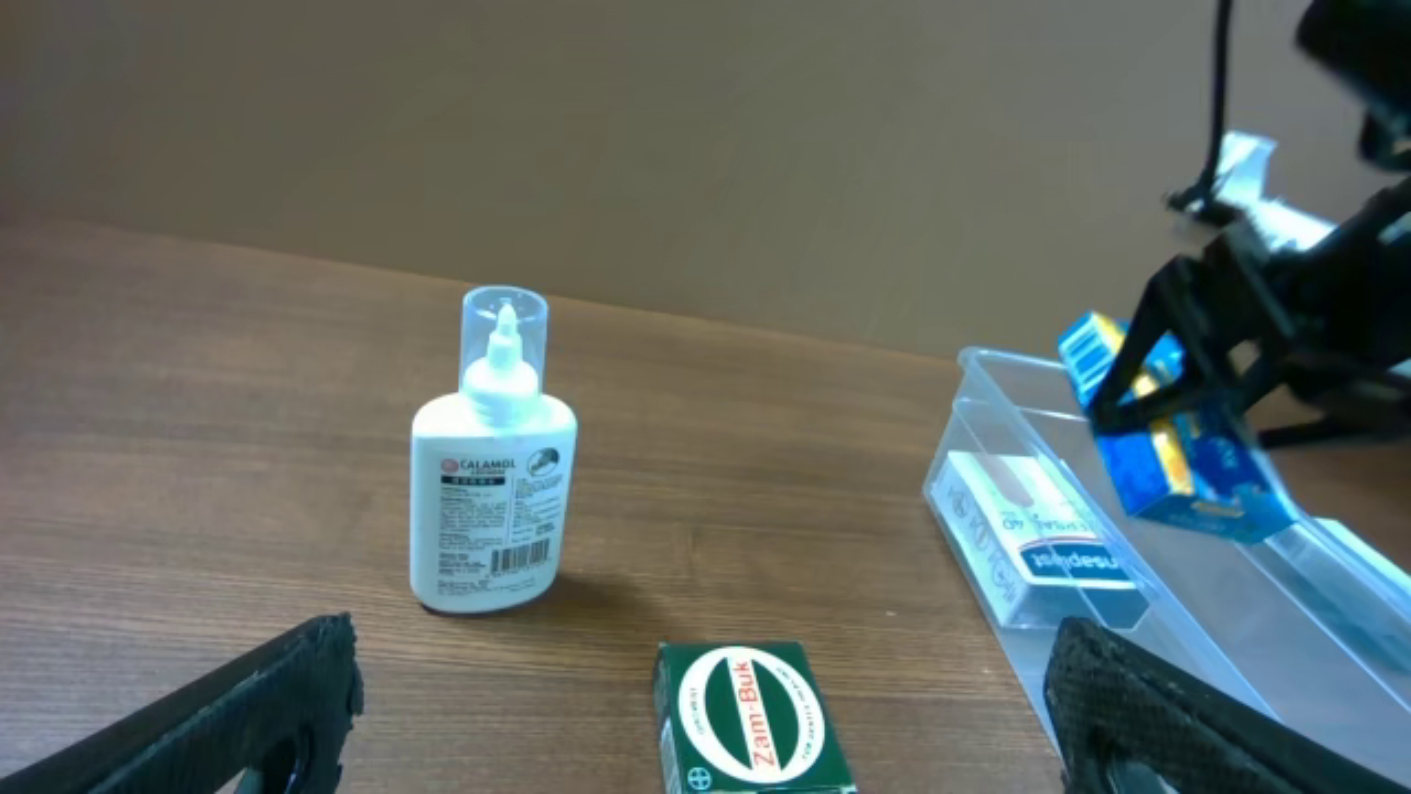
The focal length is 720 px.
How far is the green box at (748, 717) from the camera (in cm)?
27.3
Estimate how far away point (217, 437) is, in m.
0.37
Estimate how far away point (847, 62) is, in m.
0.54
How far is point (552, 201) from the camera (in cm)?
57.1
